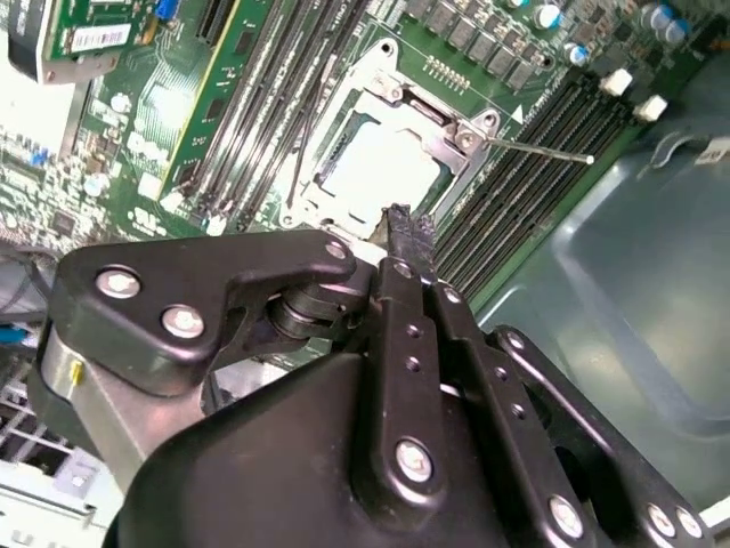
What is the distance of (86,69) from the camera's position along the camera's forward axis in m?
0.159

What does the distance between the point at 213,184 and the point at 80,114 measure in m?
0.068

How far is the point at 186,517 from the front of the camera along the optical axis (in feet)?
0.164

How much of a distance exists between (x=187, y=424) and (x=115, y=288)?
0.078 feet

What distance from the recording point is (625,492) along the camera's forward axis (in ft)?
0.267

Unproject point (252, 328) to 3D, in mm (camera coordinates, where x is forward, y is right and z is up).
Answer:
(101, -25, -13)

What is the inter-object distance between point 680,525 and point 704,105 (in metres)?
0.175

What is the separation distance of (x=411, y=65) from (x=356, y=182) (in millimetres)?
56

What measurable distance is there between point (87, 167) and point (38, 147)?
0.023 meters

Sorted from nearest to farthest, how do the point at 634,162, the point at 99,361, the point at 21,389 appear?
the point at 99,361 → the point at 634,162 → the point at 21,389

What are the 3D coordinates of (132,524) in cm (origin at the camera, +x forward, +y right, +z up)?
(4.9, -2.5, -2.8)

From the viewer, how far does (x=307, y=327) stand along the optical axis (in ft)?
0.353

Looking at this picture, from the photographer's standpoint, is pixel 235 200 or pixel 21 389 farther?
pixel 21 389

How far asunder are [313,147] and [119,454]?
0.171 m

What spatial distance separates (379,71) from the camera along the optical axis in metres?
0.193

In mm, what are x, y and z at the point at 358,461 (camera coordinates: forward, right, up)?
(64, -1, -27)

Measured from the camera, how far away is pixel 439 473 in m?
0.063

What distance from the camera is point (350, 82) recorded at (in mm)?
198

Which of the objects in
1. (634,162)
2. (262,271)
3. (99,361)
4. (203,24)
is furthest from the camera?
(634,162)

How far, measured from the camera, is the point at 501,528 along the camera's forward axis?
6.7cm

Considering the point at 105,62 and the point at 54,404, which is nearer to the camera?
the point at 54,404

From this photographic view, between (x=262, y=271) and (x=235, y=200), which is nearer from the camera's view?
(x=262, y=271)

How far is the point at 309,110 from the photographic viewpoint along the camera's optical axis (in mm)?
204
